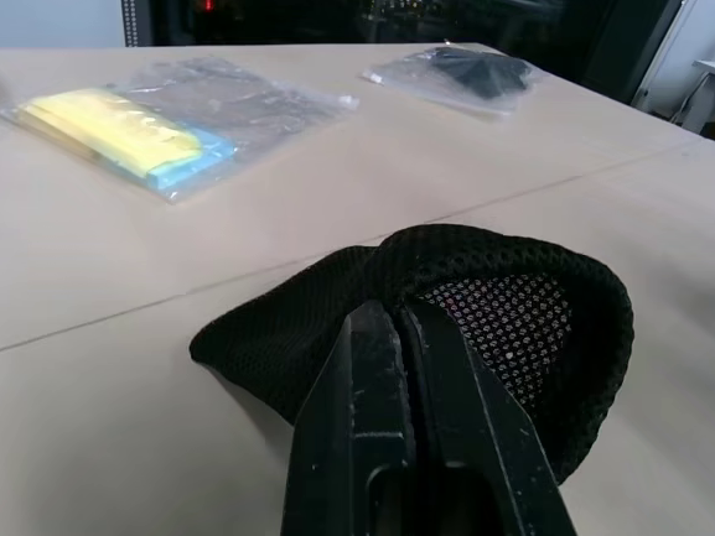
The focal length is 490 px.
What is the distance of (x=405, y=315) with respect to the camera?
8.4 centimetres

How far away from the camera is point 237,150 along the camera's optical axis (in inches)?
13.91

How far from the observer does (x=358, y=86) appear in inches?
20.89

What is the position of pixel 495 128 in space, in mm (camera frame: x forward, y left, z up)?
(503, -140, 143)

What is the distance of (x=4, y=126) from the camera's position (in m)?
0.337

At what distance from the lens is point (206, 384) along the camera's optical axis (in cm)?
19.2

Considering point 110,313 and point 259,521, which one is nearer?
point 259,521

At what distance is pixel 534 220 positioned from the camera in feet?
1.170

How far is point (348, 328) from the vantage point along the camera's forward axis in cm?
7.7

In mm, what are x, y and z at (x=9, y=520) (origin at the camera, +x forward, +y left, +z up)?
(139, 102, -74)

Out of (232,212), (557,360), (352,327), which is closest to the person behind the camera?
(352,327)

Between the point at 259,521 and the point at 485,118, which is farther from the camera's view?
the point at 485,118

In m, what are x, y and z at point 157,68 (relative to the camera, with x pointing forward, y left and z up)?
(0.458, 0.187, 0.188)

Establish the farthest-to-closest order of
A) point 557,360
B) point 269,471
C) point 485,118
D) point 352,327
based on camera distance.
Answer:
point 485,118
point 269,471
point 557,360
point 352,327

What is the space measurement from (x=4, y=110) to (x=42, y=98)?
33 mm

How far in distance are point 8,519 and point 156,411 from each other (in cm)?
5.3

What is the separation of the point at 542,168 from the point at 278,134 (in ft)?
0.760

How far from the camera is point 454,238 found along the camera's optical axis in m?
0.108

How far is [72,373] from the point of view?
185mm

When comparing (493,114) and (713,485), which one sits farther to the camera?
(493,114)

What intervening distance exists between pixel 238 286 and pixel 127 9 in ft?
2.230

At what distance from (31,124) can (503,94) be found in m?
0.484

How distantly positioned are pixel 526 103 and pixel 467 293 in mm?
542
